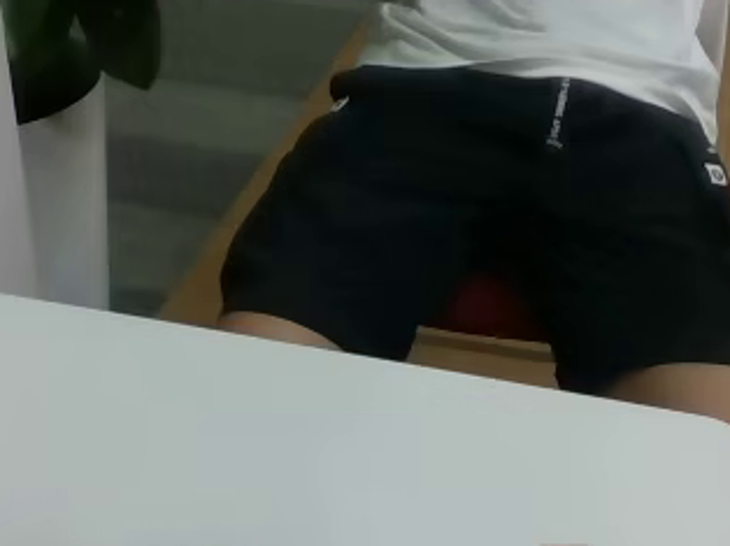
- At what distance from the camera does the person at (533, 94) appear (millimeters)?
- Close to 1108 mm.
- Which of point (219, 393) and the potted plant at (119, 12) is at the front, depth-wise?
- The closer one is point (219, 393).
- What's the depth to point (40, 259) (millimeters)?
- It's 1528 mm away.
- If you stretched a string from the potted plant at (119, 12) straight to the person at (533, 94), how long would it be (millimeters)?
- Roughly 532 mm in a straight line.
- What is the Euclidean distance between point (468, 224) and point (484, 207) (millimeters)?
- Roughly 19 mm in a straight line.
- Tell me the distance from the viewpoint to point (396, 210). [millimeters]
- Roughly 1109 mm from the viewpoint.
- How much farther into the scene does point (682, 133) lie than point (156, 535) (millimeters)?
- That's about 505 mm.
